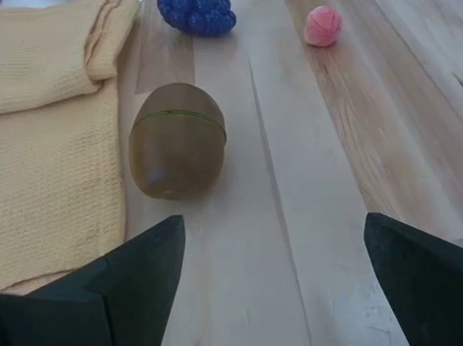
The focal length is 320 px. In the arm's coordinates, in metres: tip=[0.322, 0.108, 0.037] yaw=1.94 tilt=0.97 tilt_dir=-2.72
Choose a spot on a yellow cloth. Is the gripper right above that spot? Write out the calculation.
Yellow cloth: pixel (19, 140)
Where the gripper would land: (276, 274)
Error right in the picture ≈ -0.168 m
Error up in the picture ≈ 0.093 m
Picture right, in the arm's axes = (cos(yaw), sin(yaw)) = (cos(1.94), sin(1.94)) = (-0.361, 0.933)
Picture up, in the arm's axes = (-sin(yaw), cos(yaw)) = (-0.933, -0.361)
Move = error right × picture right + error up × picture up = -0.168 × (-0.361, 0.933) + 0.093 × (-0.933, -0.361) = (-0.026, -0.190) m
Target = tip + move = (0.322, 0.108) + (-0.026, -0.190) = (0.296, -0.082) m
Distance to move = √((-0.026)² + (-0.190)²) = 0.192 m
Lined up (within 0.02 m)? 0.192 ≥ 0.02, so no
